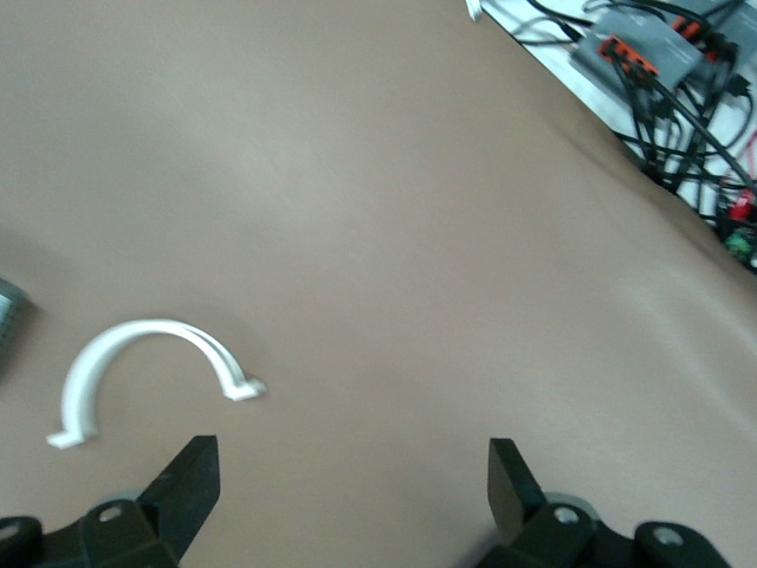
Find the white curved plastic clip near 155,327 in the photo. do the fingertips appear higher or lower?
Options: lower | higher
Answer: lower
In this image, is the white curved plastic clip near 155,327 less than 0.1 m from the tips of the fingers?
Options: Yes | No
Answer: No
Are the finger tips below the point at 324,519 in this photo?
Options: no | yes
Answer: no
